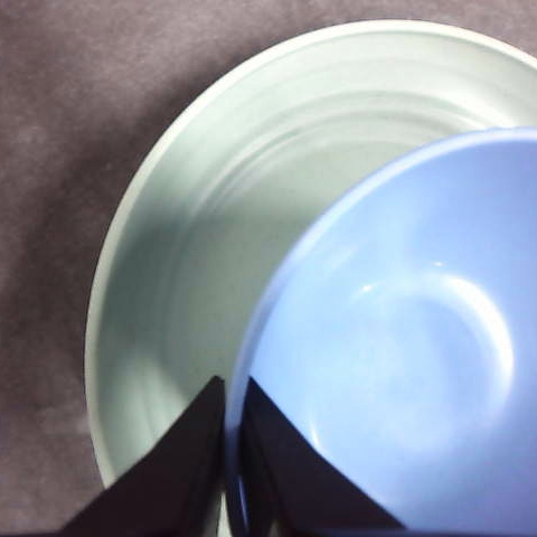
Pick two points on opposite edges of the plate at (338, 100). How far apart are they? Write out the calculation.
Physical size ≈ 15.4 cm
Opposite edges: (86, 339), (489, 38)
Size in pixels = sqrt((489 - 86)^2 + (339 - 38)^2) = 503 px
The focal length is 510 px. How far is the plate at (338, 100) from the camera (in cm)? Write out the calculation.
Depth = focal length * physical size / size in pixels = 510 * 15.4 / 503 = 15.6 cm
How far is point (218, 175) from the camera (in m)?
0.156
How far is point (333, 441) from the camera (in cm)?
15.5
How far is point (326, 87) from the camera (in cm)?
16.2
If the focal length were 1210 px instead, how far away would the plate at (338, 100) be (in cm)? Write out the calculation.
Depth = focal length * physical size / size in pixels = 1210 * 15.4 / 503 = 37.0 cm
